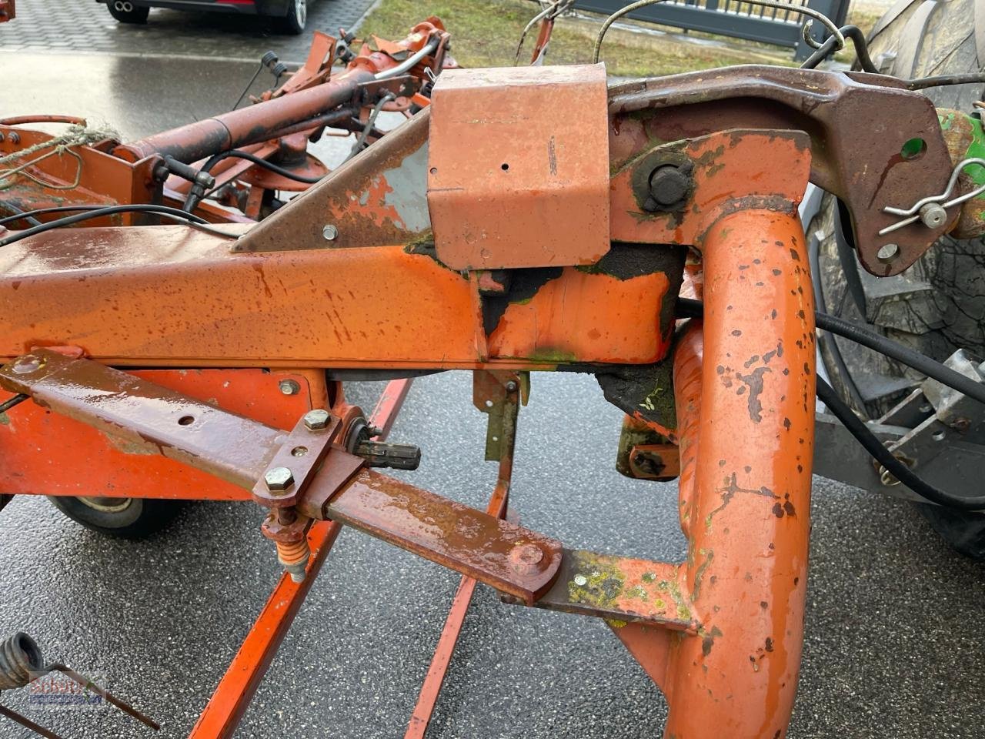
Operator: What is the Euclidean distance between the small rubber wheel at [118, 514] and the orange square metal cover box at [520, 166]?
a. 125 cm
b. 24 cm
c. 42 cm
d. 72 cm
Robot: a. 125 cm
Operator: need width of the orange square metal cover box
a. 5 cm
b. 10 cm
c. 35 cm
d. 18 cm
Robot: d. 18 cm
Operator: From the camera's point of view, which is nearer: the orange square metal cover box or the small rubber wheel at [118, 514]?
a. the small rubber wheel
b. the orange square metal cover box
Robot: b. the orange square metal cover box
